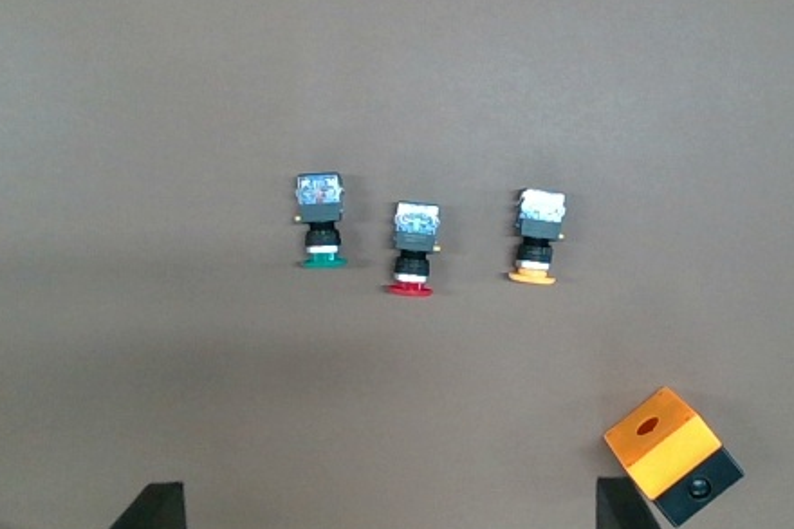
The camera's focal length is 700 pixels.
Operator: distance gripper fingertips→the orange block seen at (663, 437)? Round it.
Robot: 0.44 m
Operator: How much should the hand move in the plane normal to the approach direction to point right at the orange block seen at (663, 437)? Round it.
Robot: right by 0.19 m and down by 0.14 m
